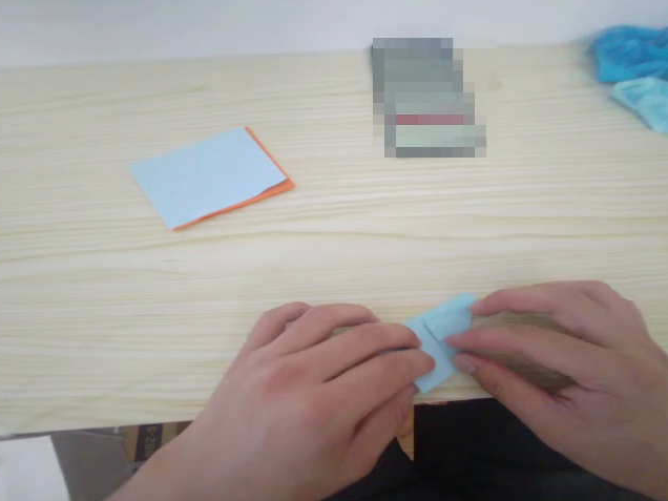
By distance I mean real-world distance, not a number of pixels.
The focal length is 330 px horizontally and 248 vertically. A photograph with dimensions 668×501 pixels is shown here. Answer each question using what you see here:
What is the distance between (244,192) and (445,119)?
0.608 ft

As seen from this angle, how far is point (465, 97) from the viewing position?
27.7 cm

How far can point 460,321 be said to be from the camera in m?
0.219

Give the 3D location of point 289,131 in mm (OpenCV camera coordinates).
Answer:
(-37, -135, 285)

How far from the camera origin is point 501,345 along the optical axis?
18.0 centimetres

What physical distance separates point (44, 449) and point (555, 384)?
62.1cm

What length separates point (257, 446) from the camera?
0.142m

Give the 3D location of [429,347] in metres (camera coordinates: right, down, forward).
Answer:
(0.062, 0.083, 0.213)

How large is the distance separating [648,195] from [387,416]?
295 mm

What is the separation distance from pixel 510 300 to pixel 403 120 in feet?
0.696

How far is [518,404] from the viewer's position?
177mm

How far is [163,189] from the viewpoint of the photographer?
0.255m

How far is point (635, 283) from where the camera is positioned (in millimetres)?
236

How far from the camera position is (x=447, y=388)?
0.679 ft

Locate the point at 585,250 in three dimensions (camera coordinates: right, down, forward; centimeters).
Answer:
(18.8, 0.0, 24.3)

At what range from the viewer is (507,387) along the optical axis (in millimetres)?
181
